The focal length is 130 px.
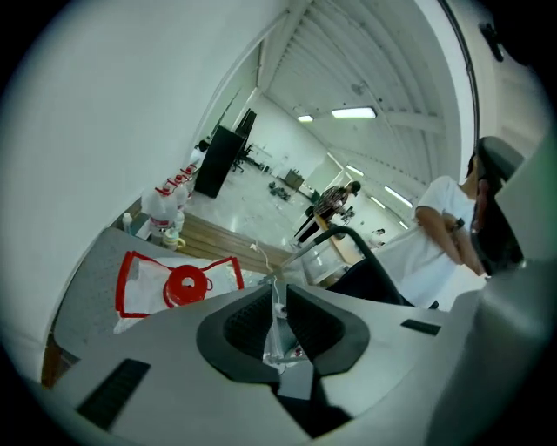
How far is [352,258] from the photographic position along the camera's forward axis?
170.9 centimetres

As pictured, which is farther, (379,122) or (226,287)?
(379,122)

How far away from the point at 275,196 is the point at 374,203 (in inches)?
183.13

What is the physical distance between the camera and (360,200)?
16.947ft

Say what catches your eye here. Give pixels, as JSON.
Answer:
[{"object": "jug", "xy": [183, 282]}]

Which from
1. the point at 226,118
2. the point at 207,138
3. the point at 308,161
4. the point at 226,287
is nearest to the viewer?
the point at 226,287

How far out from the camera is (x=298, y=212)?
4.155 m

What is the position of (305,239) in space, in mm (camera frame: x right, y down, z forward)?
(571, 348, 2627)

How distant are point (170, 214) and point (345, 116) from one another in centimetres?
316.7

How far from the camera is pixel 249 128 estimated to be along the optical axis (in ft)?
13.741

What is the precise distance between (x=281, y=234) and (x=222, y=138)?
1.879m

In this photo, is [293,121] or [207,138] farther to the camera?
[293,121]

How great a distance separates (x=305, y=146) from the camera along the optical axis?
5.001 meters

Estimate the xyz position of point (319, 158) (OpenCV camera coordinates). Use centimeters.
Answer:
(187.5, -276.3, 528.1)

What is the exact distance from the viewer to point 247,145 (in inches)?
183.88

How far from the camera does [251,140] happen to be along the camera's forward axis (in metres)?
4.671

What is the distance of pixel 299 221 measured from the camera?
11.919 feet

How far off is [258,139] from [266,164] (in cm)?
104.5
